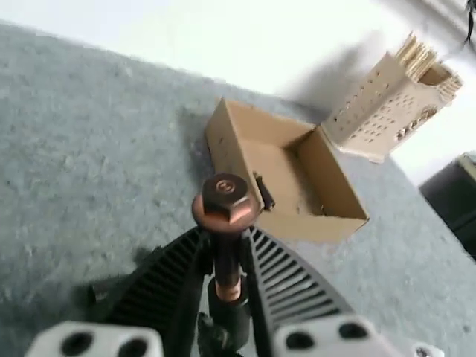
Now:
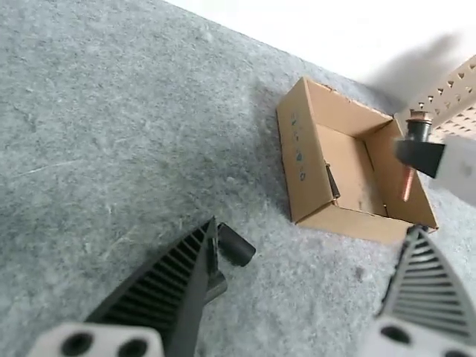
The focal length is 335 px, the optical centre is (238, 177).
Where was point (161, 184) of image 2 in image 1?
[88, 218]
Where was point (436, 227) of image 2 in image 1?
[368, 219]
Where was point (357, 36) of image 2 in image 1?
[272, 57]
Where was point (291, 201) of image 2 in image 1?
hidden
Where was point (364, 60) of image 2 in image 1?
[284, 78]
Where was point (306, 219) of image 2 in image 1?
hidden
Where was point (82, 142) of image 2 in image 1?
out of view
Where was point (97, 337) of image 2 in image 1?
on the gripper
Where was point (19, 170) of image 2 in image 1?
out of view
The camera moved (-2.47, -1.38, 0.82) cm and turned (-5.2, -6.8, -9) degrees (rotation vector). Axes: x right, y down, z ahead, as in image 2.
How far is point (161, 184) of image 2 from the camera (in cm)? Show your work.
In image 1: (88, 218)
Lens distortion: small
Corrected for the turn = (88, 218) rotated by (5.2, 6.8, 9) degrees = (132, 167)
Parallax in x = 132 - 161 = -29 px
Pixels from centre = 132 - 238 = -106 px
Depth = (focal length * move right - pixels from centre * move ahead) / parallax = (335 * (-2.47) - (-106) * 0.82) / (-29) = (-827.45 - (-86.92)) / (-29) = -740.53 / (-29) = 25.5 cm
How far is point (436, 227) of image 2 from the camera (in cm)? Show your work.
In image 1: (368, 219)
Lens distortion: small
Corrected for the turn = (368, 219) rotated by (5.2, 6.8, 9) degrees = (408, 214)
Parallax in x = 408 - 436 = -28 px
Pixels from centre = 408 - 238 = 170 px
Depth = (focal length * move right - pixels from centre * move ahead) / parallax = (335 * (-2.47) - 170 * 0.82) / (-28) = (-827.45 - 139.4) / (-28) = -966.85 / (-28) = 34.5 cm
